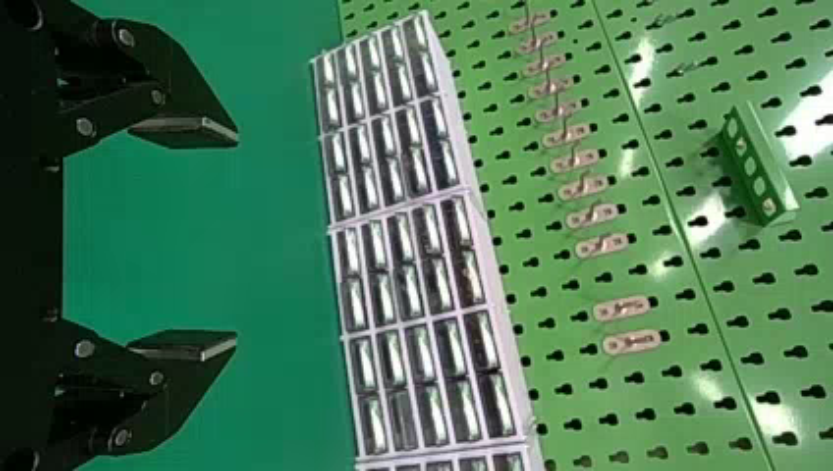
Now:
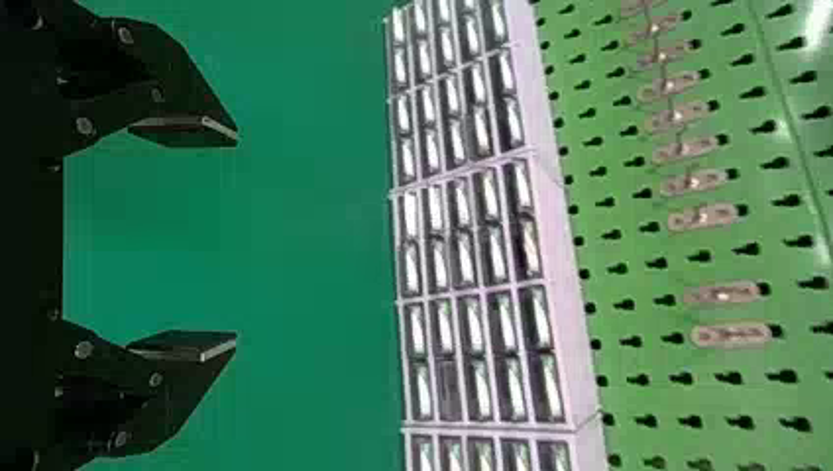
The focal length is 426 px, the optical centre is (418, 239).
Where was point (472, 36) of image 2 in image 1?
[404, 82]
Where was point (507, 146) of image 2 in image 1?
[444, 184]
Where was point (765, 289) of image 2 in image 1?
[653, 301]
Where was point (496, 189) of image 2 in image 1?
[436, 224]
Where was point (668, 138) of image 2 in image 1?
[571, 177]
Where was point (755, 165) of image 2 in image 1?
[637, 202]
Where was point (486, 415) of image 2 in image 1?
[442, 439]
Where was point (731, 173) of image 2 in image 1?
[621, 208]
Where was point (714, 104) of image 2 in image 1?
[603, 152]
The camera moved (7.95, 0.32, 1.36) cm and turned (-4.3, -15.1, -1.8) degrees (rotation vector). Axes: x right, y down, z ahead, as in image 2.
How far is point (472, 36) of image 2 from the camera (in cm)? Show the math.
Match in image 1: (404, 82)
Lens distortion: small
Without the rotation = (404, 82) rotated by (4.3, 15.1, 1.8) degrees = (525, 41)
Disparity in x = 525 - 472 = 53 px
Pixels from centre = 525 - 418 = 107 px
Depth = (focal length × move right - pixels from centre × move ahead) / disparity = (426 × 7.95 - 107 × 1.36) / 53 = (3386.7 - 145.52) / 53 = 3241.18 / 53 = 61.2 cm
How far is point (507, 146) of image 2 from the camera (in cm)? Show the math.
Match in image 1: (444, 184)
Lens distortion: small
Without the rotation = (444, 184) rotated by (4.3, 15.1, 1.8) degrees = (565, 150)
Disparity in x = 565 - 507 = 58 px
Pixels from centre = 565 - 418 = 147 px
Depth = (focal length × move right - pixels from centre × move ahead) / disparity = (426 × 7.95 - 147 × 1.36) / 58 = (3386.7 - 199.92) / 58 = 3186.78 / 58 = 54.9 cm
